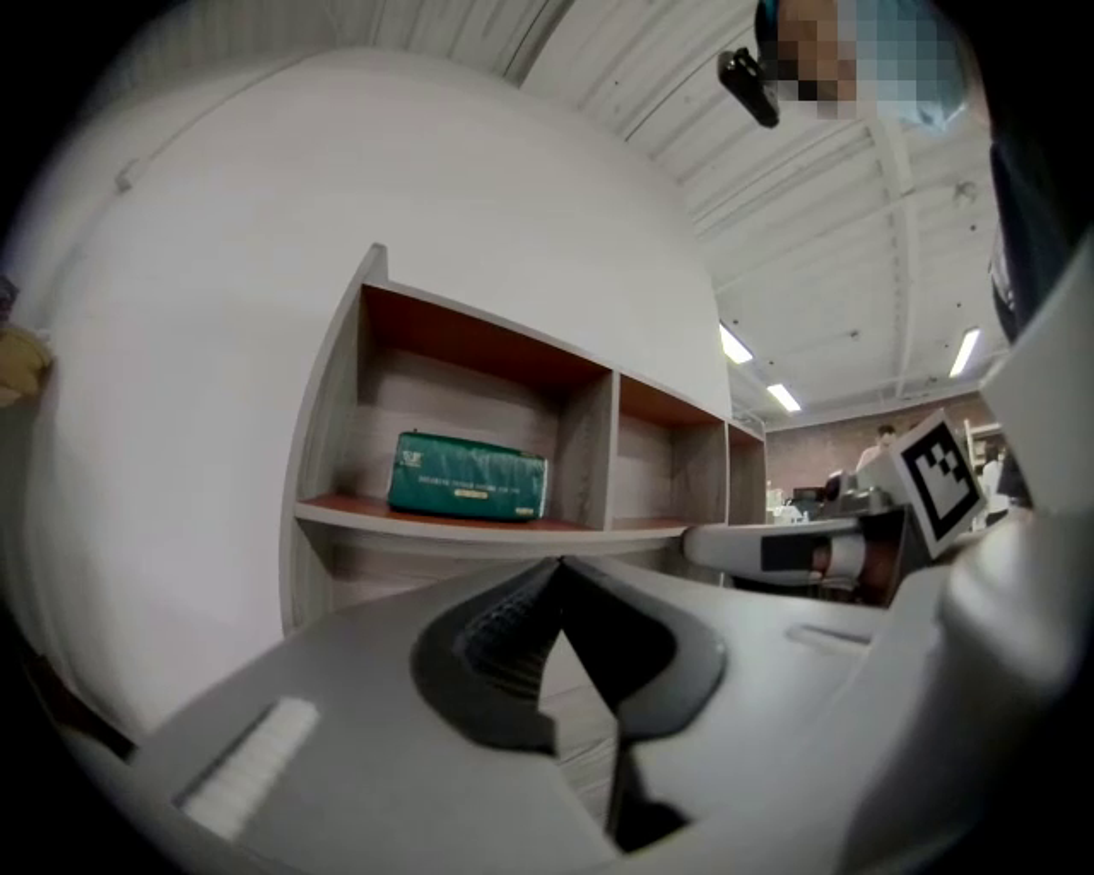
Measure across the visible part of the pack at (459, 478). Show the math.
Physical size ≈ 15.8 cm
Edges: (392, 469), (546, 491)
Size in pixels = √((546 - 392)² + (491 - 469)²) = 156 px
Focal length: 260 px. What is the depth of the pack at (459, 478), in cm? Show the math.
Distance from the camera = focal length · physical size / size in pixels = 260 · 15.8 / 156 = 26.3 cm
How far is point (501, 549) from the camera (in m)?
0.342
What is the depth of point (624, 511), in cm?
47.1
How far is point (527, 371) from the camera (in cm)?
35.6
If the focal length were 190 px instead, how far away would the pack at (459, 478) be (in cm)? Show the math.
Distance from the camera = focal length · physical size / size in pixels = 190 · 15.8 / 156 = 19.2 cm
